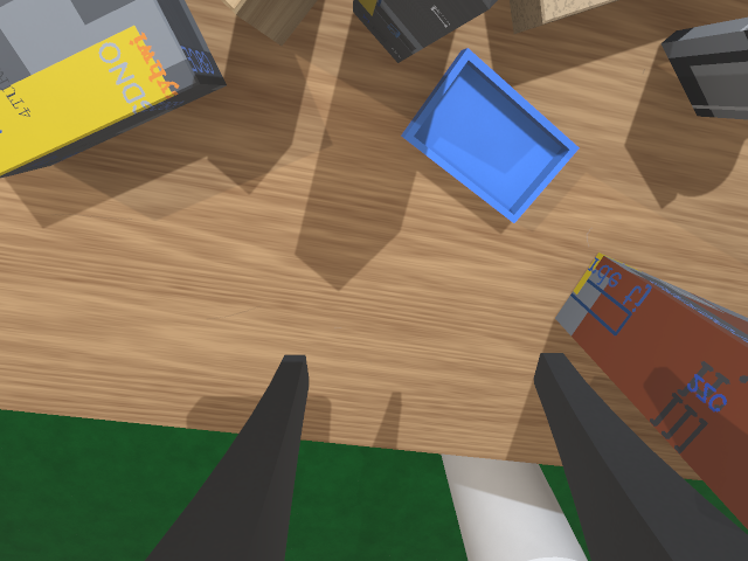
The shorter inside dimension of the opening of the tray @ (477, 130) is 37 millimetres.
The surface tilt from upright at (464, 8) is 0°.
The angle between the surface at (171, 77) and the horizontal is 0°.
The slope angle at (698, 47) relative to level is 90°.
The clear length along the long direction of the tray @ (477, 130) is 62 millimetres.
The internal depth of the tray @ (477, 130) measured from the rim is 8 millimetres.
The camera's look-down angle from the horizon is 66°.
